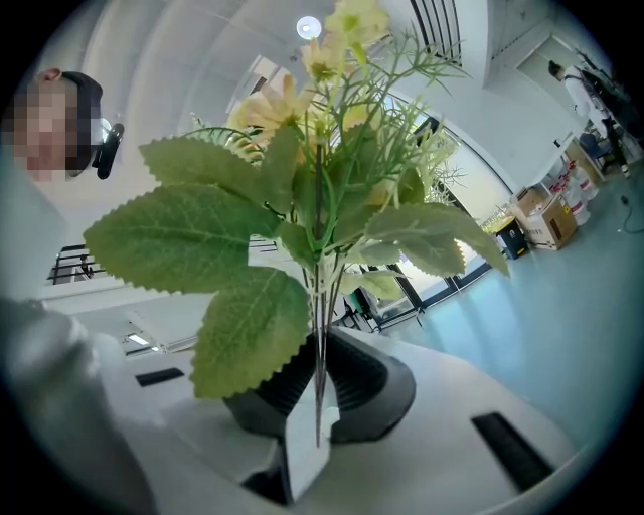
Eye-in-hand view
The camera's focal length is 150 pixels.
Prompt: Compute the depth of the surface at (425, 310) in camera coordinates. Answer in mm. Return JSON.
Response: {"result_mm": 2478}

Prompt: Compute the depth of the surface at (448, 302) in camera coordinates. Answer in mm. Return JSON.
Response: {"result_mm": 2143}

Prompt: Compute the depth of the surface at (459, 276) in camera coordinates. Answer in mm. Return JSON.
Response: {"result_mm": 2167}

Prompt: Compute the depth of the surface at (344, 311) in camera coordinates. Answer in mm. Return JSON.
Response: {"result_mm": 3203}

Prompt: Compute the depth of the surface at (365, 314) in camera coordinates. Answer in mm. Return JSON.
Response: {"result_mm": 2781}

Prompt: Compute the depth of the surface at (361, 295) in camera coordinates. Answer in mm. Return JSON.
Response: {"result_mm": 2745}

